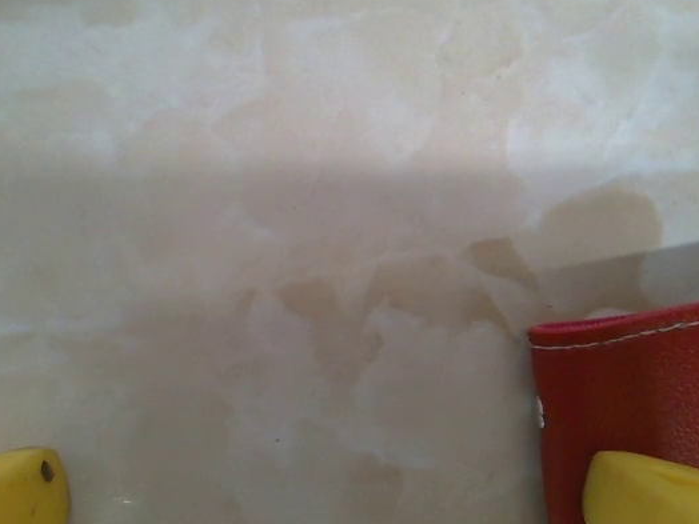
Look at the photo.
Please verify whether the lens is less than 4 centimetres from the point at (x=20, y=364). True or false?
False
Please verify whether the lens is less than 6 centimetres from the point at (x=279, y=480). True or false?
False
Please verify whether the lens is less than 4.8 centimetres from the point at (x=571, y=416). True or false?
False
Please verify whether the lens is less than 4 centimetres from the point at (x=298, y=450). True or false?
False
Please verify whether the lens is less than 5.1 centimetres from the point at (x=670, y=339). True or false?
False
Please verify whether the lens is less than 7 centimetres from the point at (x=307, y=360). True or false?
False
